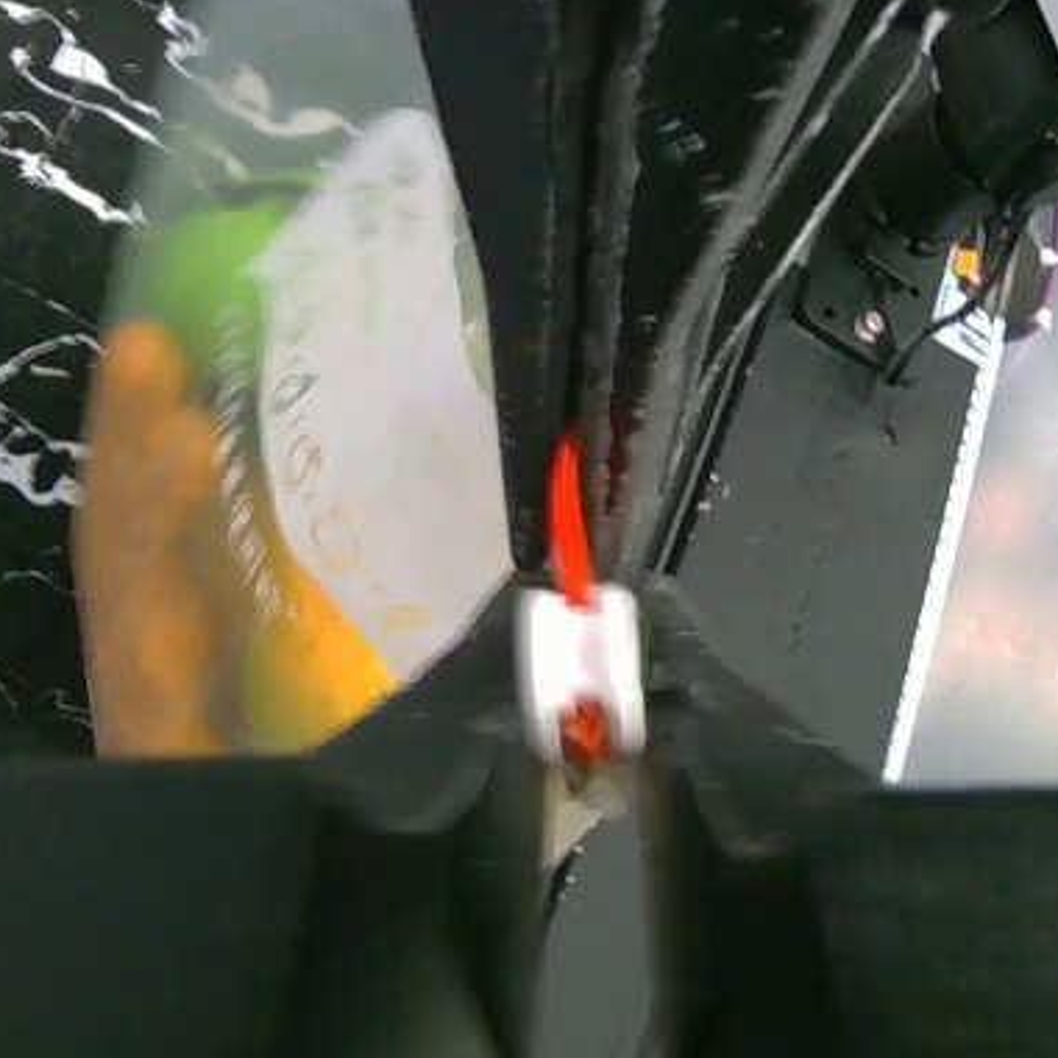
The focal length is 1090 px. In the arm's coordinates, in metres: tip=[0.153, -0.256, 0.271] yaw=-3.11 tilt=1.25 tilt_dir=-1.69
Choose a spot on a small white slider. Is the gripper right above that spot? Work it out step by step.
Small white slider: at (577, 672)
Where the gripper would land: (299, 738)
Offset right in the image ≈ -0.019 m, after correcting for the viewing angle (in raw pixels, the point is right of the landing spot)
Offset up in the image ≈ -0.018 m, after correcting for the viewing angle (in raw pixels, the point is above the landing spot)
Image right, in the arm's axes = (cos(yaw), sin(yaw)) = (cos(-3.11), sin(-3.11)) = (-1.000, -0.032)
Image up, in the arm's axes = (-sin(yaw), cos(yaw)) = (0.032, -1.000)
Move = offset right * image right + offset up * image up = -0.019 * (-1.000, -0.032) + (-0.018) * (0.032, -1.000) = (0.018, 0.019) m
Goal = tip + move = (0.153, -0.256) + (0.018, 0.019) = (0.171, -0.237) m
Length of the move = sqrt(0.018^2 + 0.019^2) = 0.026 m
Lined up (within 0.02 m)? 0.026 >= 0.02, so no
